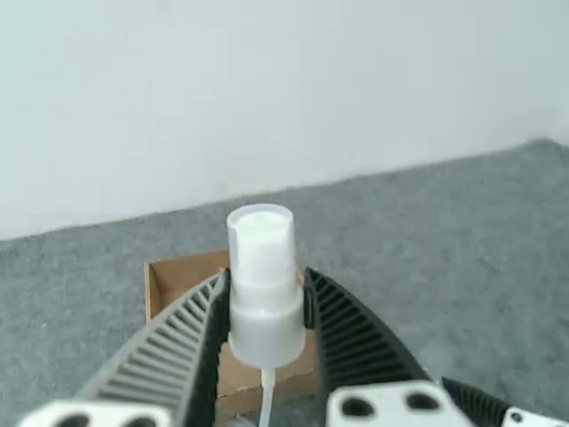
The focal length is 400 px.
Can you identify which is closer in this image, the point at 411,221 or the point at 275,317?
the point at 275,317

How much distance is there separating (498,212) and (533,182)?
0.343ft

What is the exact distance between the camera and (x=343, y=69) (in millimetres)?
526

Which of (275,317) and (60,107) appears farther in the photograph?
(60,107)

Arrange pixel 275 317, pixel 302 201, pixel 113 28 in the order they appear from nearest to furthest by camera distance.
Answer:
pixel 275 317 → pixel 113 28 → pixel 302 201

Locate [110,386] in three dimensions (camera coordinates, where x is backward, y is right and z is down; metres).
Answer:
(-0.080, -0.034, 0.034)

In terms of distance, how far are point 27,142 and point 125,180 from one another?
0.120 m

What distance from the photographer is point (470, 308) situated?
1.347 feet

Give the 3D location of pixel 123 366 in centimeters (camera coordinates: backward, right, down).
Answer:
(-8.5, -3.4, 3.2)

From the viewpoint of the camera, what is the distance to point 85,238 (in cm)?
50.4

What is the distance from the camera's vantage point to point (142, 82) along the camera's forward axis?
45.1 cm

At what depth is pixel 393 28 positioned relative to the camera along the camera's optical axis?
0.503m

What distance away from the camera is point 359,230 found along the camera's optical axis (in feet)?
1.656

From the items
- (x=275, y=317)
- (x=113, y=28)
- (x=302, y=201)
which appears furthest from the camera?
(x=302, y=201)

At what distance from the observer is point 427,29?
20.38 inches

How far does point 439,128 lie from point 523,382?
1.312 ft

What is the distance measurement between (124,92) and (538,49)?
1.897ft

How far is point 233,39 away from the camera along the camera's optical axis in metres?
0.451

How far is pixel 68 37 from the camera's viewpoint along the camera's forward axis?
0.397 metres

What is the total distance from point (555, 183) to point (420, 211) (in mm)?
225

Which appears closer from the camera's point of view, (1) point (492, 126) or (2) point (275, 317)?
(2) point (275, 317)

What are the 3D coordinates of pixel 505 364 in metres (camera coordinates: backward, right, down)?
(-0.366, 0.202, 0.134)

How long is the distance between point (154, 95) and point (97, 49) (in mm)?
74
